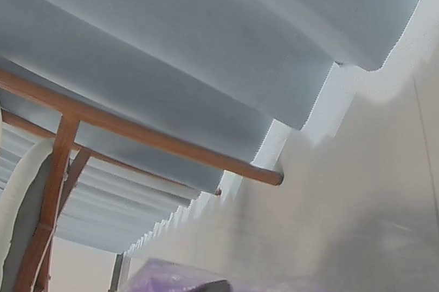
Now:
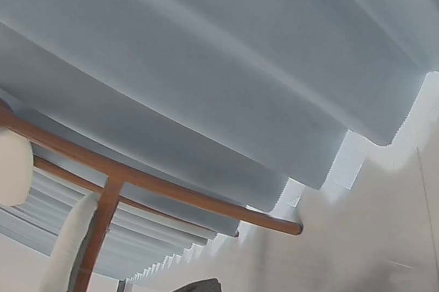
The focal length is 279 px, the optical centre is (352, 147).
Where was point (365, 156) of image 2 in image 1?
[354, 91]
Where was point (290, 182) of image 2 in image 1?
[274, 125]
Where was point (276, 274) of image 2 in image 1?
[255, 232]
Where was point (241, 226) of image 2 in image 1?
[223, 181]
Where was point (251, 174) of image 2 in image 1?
[229, 116]
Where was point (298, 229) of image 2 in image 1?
[279, 179]
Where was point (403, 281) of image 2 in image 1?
[395, 232]
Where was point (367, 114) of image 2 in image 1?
[353, 27]
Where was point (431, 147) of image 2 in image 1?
[430, 74]
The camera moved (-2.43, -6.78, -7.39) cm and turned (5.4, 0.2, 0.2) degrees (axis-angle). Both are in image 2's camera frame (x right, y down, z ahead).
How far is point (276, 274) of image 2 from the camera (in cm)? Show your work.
Same point in image 1: (255, 232)
Lens distortion: too large to triangulate
Depth by eye ≈ 60.1 cm
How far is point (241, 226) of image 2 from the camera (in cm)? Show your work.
Same point in image 1: (223, 181)
Lens distortion: too large to triangulate
Depth by eye ≈ 82.4 cm
